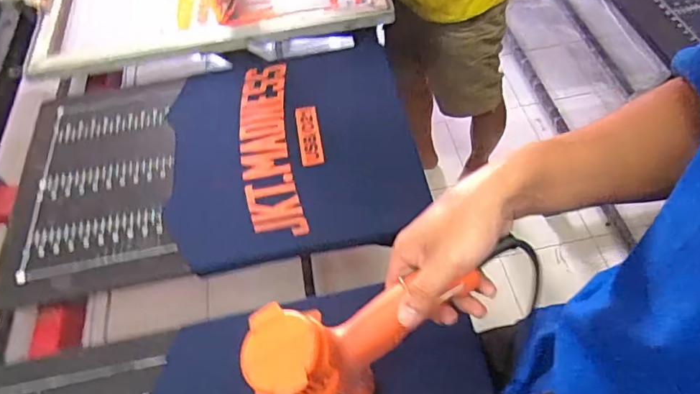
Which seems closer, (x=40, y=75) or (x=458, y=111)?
(x=40, y=75)

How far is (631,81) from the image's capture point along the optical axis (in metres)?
2.07

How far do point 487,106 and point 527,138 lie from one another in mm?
871

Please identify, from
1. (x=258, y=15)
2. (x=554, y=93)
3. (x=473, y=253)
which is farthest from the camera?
(x=554, y=93)

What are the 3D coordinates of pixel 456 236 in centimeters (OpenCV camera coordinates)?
(7.6, 2.8, 36.3)

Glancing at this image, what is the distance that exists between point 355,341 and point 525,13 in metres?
2.41

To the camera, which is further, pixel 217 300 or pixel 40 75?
pixel 40 75

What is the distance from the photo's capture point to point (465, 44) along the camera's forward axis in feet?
3.81

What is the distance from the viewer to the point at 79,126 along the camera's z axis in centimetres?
88.2

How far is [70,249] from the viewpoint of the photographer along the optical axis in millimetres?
733

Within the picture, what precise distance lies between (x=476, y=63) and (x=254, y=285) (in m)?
0.82

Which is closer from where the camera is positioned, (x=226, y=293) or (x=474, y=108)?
(x=226, y=293)

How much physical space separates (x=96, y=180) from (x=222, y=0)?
0.41m

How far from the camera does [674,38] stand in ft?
2.94

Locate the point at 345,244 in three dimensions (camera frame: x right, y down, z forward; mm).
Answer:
(-6, 66, 724)

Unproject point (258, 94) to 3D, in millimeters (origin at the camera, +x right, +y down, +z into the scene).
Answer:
(-157, -177, 894)

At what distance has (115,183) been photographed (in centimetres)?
80.5

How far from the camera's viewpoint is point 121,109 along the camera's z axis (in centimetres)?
91.6

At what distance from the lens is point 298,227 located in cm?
72.3

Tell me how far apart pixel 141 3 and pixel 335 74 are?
2.223 feet

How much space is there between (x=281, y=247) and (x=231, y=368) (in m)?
0.18

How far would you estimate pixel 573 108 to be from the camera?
6.869 ft

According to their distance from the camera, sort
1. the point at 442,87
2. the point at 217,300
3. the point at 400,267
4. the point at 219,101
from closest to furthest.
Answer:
1. the point at 400,267
2. the point at 217,300
3. the point at 219,101
4. the point at 442,87
